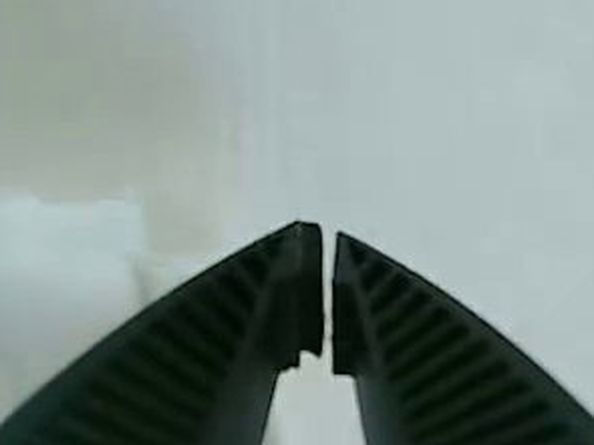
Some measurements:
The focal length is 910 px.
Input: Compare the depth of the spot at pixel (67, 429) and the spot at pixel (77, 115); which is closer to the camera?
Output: the spot at pixel (67, 429)
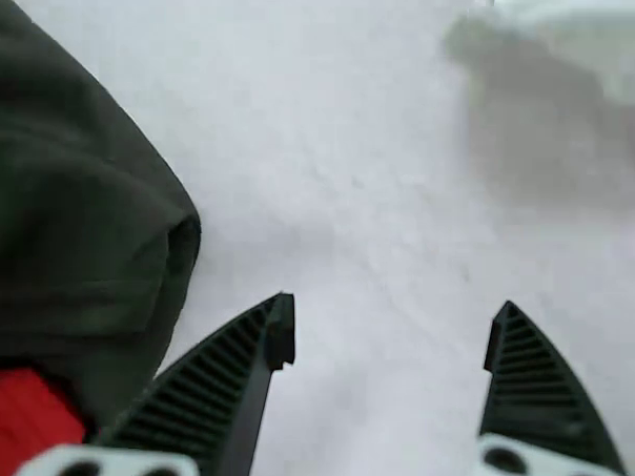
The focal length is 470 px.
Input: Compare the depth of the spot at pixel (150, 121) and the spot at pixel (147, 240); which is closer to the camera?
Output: the spot at pixel (147, 240)
